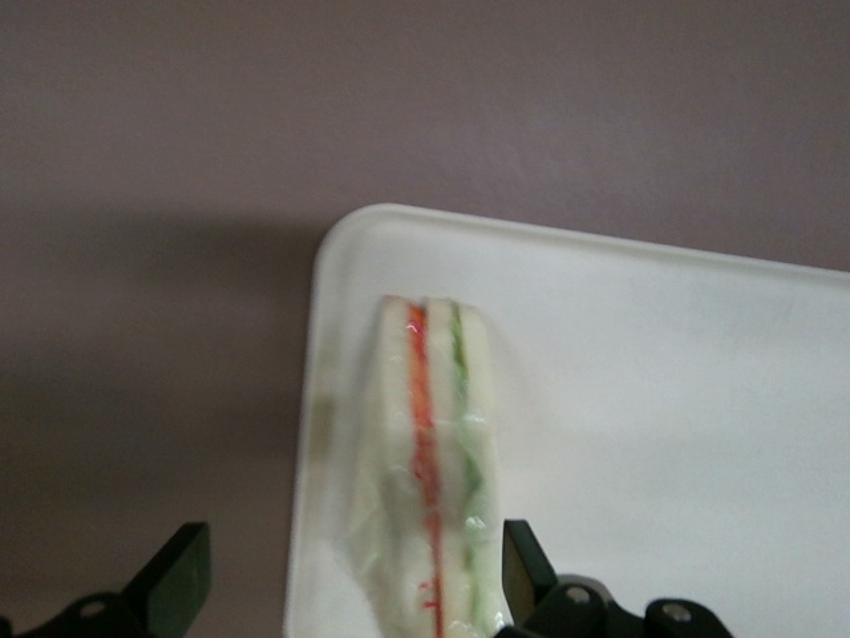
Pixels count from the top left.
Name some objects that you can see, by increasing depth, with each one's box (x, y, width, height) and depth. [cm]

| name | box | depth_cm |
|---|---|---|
| wrapped sandwich | [348, 298, 159, 340] | 19.5 |
| white plastic tray | [284, 205, 566, 433] | 27.1 |

